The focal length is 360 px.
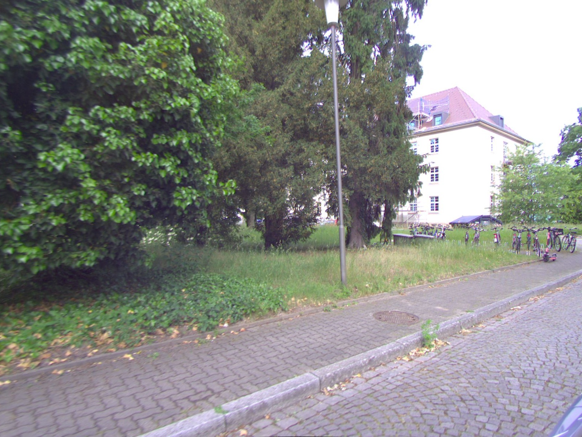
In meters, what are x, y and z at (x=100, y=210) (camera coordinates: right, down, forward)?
(-2.10, -0.09, 4.07)

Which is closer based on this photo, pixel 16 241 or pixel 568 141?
pixel 16 241

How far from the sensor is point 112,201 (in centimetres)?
402

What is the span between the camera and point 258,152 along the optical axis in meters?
9.61

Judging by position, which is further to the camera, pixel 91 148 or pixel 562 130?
pixel 562 130

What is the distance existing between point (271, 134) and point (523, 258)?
969 centimetres

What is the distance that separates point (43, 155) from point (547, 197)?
40838 millimetres

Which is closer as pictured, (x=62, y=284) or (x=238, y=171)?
(x=62, y=284)

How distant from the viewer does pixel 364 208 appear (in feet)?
54.5

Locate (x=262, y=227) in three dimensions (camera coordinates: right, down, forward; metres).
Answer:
(-1.10, 0.34, 13.97)

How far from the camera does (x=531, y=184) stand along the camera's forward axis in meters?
37.3

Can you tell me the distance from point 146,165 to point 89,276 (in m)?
3.50

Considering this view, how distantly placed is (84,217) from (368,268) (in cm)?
577

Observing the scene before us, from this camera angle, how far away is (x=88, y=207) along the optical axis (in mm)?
4026

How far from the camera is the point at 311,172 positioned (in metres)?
9.73

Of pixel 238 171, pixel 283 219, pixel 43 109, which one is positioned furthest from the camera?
pixel 283 219

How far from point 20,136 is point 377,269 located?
273 inches

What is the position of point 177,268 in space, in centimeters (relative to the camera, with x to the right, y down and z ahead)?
(-227, 96, 736)

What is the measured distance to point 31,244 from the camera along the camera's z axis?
12.7 feet

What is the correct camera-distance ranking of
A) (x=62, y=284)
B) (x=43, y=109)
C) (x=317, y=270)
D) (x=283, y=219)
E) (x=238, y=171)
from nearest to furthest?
(x=43, y=109) → (x=62, y=284) → (x=317, y=270) → (x=238, y=171) → (x=283, y=219)

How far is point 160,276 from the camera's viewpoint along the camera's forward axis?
7196 millimetres

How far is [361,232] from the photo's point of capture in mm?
14904

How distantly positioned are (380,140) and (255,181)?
15.1 feet
